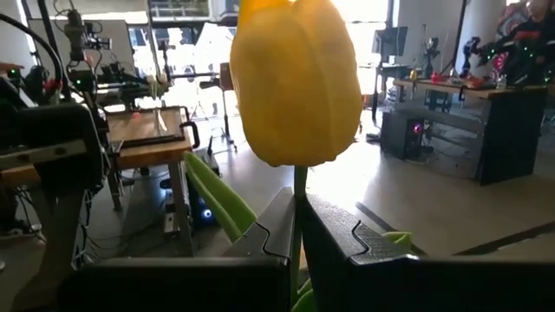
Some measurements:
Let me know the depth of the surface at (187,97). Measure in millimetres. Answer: 3897 millimetres
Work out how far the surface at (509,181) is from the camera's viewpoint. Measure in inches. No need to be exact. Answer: 103 inches
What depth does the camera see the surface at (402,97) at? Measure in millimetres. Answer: 3421 millimetres
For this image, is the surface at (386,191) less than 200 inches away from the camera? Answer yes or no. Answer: yes
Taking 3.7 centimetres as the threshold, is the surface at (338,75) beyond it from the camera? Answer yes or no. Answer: yes
